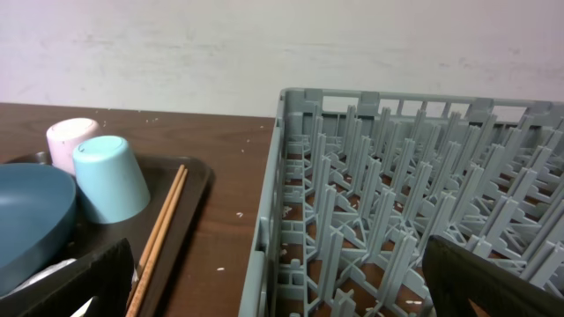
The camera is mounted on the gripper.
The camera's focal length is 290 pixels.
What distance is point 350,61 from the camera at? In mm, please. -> The camera is 544mm from point 350,61.
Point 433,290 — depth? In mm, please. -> Its depth is about 78mm.
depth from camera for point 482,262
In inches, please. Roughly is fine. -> Roughly 3in.
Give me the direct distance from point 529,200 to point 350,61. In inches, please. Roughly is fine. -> Looks like 14in.
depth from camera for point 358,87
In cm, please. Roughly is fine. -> I'd estimate 57cm.
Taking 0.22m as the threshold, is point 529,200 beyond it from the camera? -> Yes.
